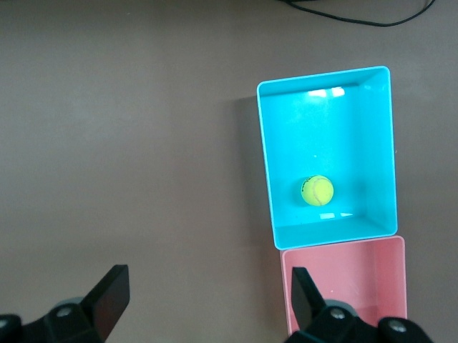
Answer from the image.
<question>To grasp the tennis ball at [317, 189], what opening width is needed? Measure in centimeters. Tell me briefly.</question>
<answer>Something like 6 cm.</answer>
<question>Give me the range from the camera to the tennis ball at [317, 189]. Measure in centimeters. Tell me briefly.</question>
<answer>56 cm from the camera.</answer>
<question>Give me the range from the camera to the blue bin at [326, 123]. Measure in centimeters. Tell me briefly.</question>
<answer>About 61 cm from the camera.</answer>
<question>What is the true 3D distance from the tennis ball at [317, 189] to the blue bin at [326, 123]? Measure in centimeters. Tell me briefly.</question>
<answer>Around 15 cm.</answer>
